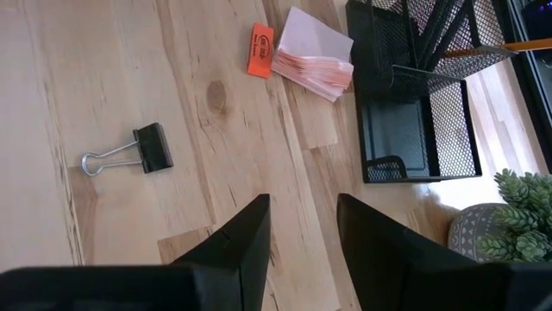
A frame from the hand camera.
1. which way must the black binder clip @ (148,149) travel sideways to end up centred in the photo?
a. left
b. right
b
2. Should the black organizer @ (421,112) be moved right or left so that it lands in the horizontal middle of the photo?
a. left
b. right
a
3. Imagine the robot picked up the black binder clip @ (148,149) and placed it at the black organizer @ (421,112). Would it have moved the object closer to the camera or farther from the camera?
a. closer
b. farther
b
